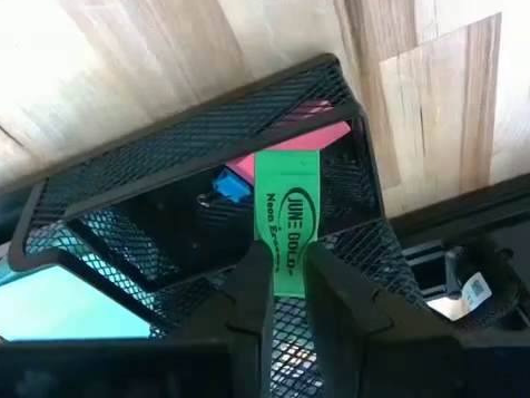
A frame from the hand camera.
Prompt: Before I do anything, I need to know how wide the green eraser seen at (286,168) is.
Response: 0.7 inches

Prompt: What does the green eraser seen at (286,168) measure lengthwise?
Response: 1.6 inches

